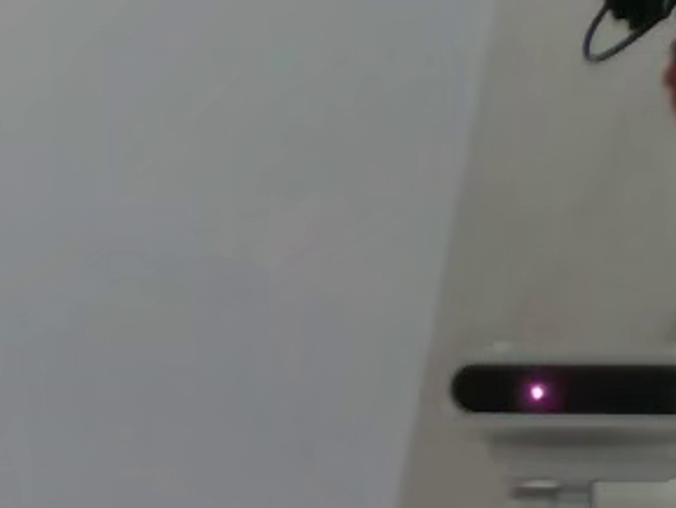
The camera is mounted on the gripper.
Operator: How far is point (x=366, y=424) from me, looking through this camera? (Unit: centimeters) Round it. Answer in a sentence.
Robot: It's about 84 centimetres away.
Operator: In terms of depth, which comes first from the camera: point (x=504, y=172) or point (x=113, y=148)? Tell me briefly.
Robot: Going with point (x=113, y=148).
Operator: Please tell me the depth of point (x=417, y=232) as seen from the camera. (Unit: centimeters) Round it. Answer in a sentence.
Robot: That's 84 centimetres.
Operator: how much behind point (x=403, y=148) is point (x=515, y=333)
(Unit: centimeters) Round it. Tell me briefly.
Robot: by 112 centimetres
